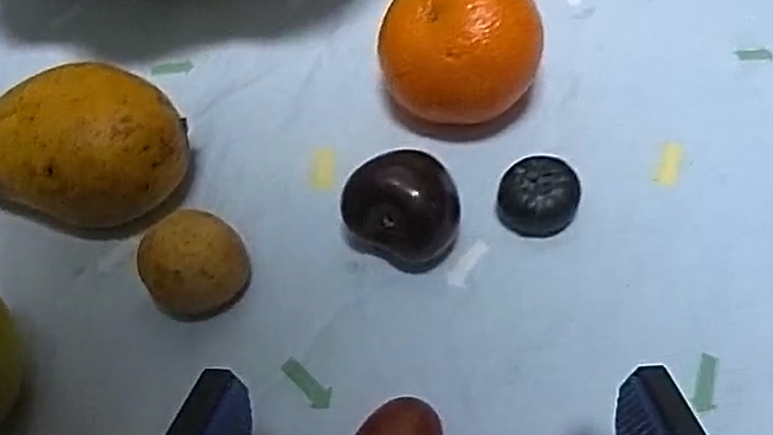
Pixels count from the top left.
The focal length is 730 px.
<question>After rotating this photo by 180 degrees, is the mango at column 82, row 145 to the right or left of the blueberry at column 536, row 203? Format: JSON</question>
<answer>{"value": "right"}</answer>
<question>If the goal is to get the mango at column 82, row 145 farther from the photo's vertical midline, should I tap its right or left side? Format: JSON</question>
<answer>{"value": "right"}</answer>
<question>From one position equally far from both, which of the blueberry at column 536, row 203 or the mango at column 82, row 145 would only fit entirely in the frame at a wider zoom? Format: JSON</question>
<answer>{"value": "the mango"}</answer>
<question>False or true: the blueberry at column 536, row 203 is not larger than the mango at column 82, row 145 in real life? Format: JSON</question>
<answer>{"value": "true"}</answer>
